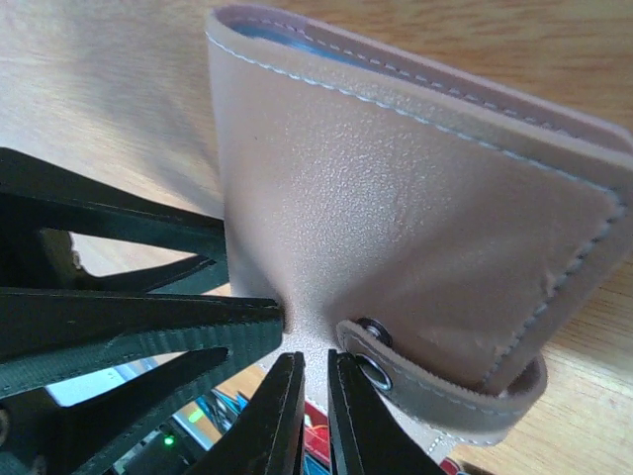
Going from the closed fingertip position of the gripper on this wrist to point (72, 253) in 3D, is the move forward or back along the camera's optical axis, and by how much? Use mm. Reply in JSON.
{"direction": "forward", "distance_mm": 29}

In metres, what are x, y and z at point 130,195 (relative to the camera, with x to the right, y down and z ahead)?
(-0.053, -0.011, 0.112)

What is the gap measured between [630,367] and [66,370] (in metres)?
0.102

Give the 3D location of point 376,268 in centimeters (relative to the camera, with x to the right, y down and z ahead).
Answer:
(1.1, 0.6, 7.1)

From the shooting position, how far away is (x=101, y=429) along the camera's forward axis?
96 mm

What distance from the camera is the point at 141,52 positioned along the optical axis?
0.389 feet

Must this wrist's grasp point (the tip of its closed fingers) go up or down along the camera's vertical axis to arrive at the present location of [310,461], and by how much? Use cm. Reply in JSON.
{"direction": "down", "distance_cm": 8.5}

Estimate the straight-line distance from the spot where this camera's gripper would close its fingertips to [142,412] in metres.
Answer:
0.045

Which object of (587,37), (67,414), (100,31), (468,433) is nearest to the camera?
(587,37)

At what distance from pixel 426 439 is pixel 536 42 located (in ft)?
0.256

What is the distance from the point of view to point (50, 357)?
0.069 metres

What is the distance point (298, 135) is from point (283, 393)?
4.6 cm

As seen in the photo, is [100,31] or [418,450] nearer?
[418,450]

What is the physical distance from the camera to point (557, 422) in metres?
0.084

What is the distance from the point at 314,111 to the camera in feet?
0.199

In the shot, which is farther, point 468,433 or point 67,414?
point 67,414

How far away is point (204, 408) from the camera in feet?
1.054

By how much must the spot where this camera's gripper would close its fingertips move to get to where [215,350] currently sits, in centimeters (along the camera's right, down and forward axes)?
(-2.7, -0.3, 0.7)

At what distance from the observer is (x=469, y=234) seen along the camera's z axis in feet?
0.177

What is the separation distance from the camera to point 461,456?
0.114 metres

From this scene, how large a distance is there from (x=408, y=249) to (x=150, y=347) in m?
0.058

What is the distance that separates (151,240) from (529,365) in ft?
0.326

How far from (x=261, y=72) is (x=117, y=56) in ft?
0.310

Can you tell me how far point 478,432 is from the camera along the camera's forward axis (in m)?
0.070

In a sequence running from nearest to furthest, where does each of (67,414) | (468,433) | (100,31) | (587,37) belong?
(587,37), (468,433), (67,414), (100,31)

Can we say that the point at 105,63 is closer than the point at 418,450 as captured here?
No

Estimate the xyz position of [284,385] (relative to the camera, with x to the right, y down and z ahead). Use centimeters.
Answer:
(-0.6, 2.9, 7.4)
